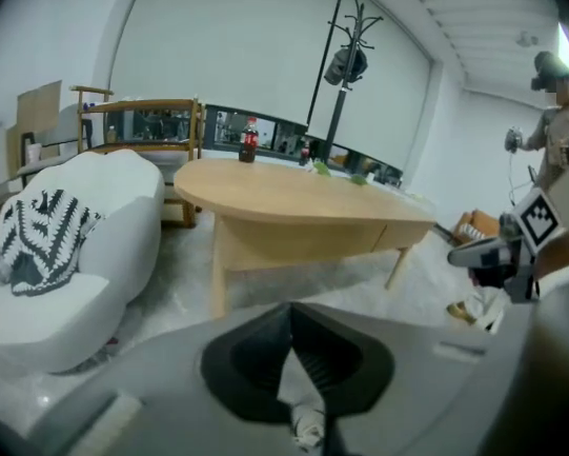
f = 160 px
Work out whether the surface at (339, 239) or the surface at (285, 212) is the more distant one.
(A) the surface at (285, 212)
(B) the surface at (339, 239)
(B) the surface at (339, 239)
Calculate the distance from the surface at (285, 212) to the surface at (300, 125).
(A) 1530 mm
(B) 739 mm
(A) 1530 mm
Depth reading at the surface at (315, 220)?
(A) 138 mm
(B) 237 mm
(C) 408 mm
(B) 237 mm
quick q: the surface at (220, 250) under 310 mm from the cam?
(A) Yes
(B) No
(A) Yes
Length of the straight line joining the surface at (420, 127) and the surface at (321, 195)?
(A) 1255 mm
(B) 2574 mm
(B) 2574 mm
